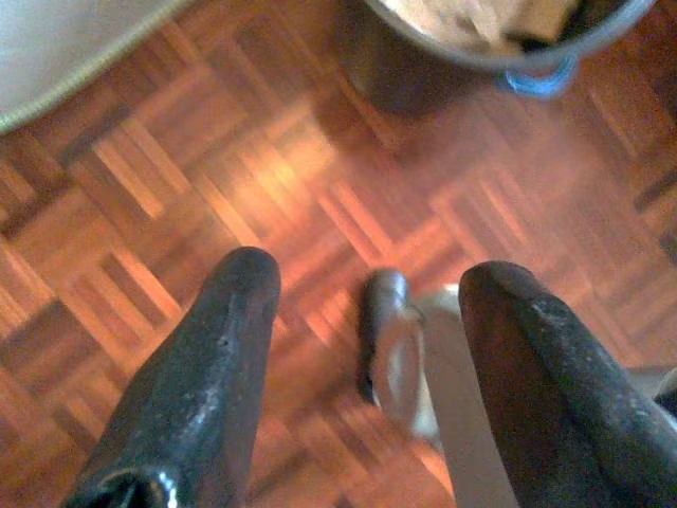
(1) Distance of the spot at (x=586, y=113) from the lens?
Solution: 26.1 inches
(2) Which one is closer to the lens, the bin near (x=497, y=41) or the spot at (x=380, y=111), in this image?
Solution: The bin near (x=497, y=41)
(3) Roughly how much farther back than the spot at (x=234, y=391) is the spot at (x=106, y=242)?
Solution: 20.8 inches
(4) I'm trying to figure out if the spot at (x=557, y=394) or the spot at (x=287, y=455) is closer to the camera. Which?
Solution: The spot at (x=557, y=394)
(5) What's the depth to the spot at (x=470, y=307)?
Solution: 3.9 inches
(6) Between the bin near (x=497, y=41) and the spot at (x=287, y=455), what's the distance?
Solution: 23.4 inches
